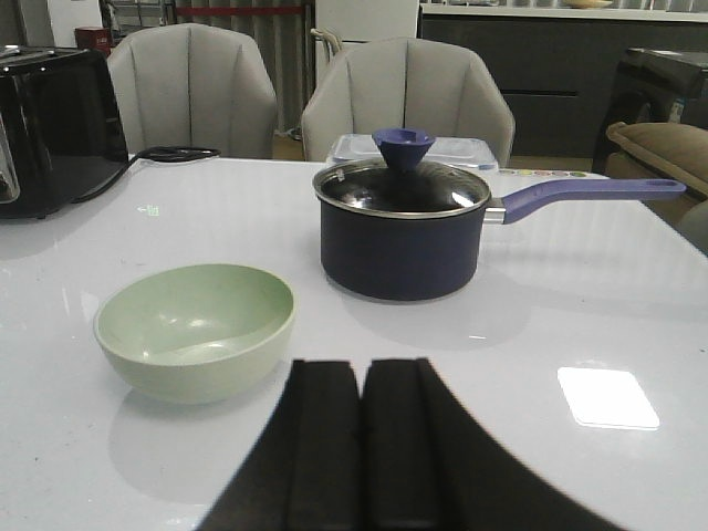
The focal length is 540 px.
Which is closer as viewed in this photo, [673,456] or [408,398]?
[408,398]

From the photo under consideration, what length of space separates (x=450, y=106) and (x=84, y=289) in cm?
100.5

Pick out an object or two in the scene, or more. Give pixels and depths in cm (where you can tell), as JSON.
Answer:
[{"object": "blue knob", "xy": [404, 142], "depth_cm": 49.8}, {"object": "clear lidded plastic box", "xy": [465, 148]}, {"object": "long blue handle", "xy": [585, 193], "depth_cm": 50.6}, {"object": "steel-rimmed glass lid", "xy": [402, 185]}, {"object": "dark navy saucepan", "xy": [404, 249], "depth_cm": 47.2}]

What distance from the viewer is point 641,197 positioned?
1.654ft

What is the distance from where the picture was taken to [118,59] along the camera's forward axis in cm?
146.3

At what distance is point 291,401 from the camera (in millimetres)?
97

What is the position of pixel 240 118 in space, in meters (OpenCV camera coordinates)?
(-0.297, -0.363, 1.481)

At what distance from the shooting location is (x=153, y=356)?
41.6 centimetres

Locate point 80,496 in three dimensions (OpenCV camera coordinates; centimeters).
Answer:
(-15.1, 13.6, 30.6)

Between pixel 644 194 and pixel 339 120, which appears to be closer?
pixel 644 194

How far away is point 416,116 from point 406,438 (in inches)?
51.64

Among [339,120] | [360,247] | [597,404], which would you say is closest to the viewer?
[597,404]

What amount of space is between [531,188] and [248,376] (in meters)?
0.33

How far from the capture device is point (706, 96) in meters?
1.61

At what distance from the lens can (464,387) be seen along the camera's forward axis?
1.304 ft

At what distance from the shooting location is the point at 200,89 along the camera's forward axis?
1.53 m

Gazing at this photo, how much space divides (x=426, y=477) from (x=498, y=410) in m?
0.32

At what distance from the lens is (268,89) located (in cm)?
145.0
